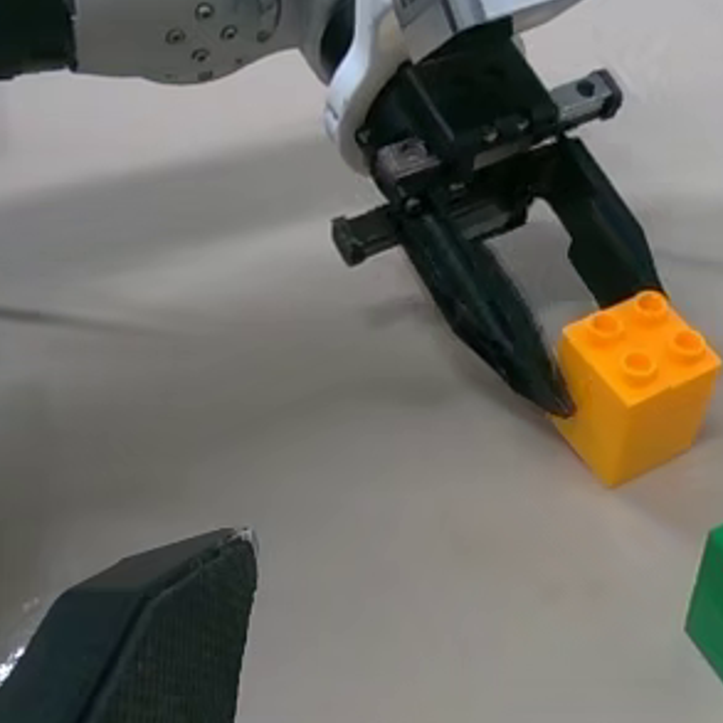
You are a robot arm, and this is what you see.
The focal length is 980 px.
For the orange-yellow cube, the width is 0.05 m.
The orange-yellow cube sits 0.24 m from the camera.
